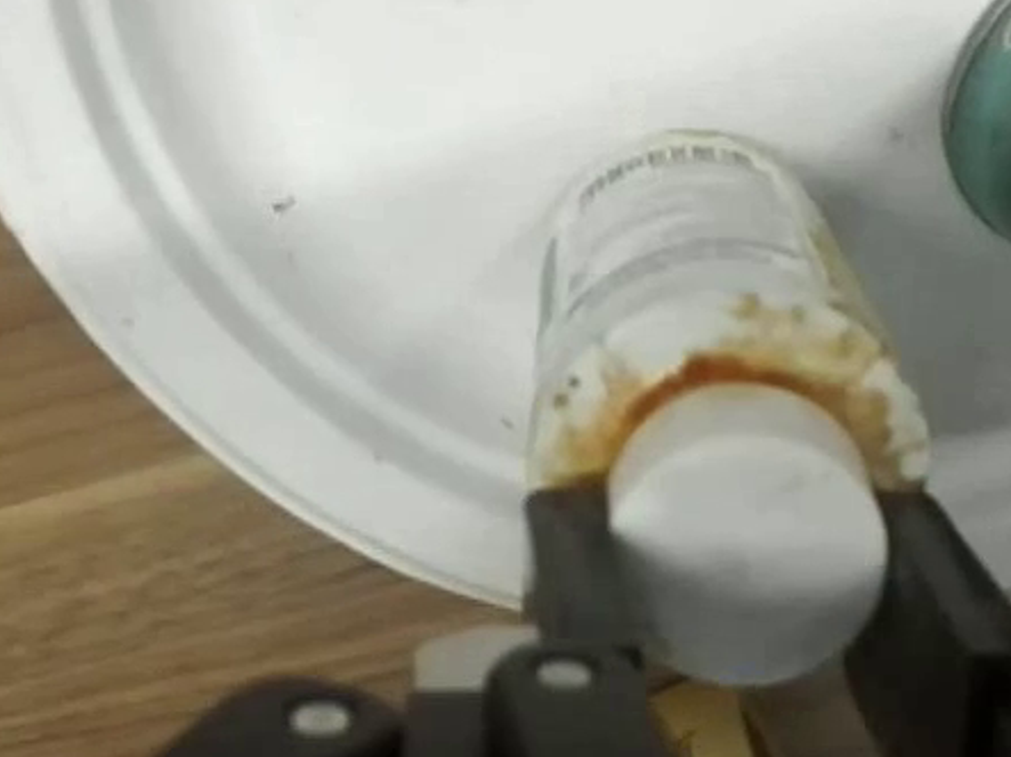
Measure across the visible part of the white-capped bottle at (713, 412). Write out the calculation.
True size: about 3.5 cm
Opposite edges: (568, 485), (879, 330)
Apparent size = sqrt((879 - 568)^2 + (485 - 330)^2) = 347 px
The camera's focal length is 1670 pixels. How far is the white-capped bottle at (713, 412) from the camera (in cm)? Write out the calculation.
Depth = focal length * true size / apparent size = 1670 * 3.5 / 347 = 16.8 cm
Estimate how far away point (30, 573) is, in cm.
27.3
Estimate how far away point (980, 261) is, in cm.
24.0
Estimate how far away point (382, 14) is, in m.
0.233
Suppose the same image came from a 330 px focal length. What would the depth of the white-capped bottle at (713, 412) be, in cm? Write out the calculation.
Depth = focal length * true size / apparent size = 330 * 3.5 / 347 = 3.3 cm
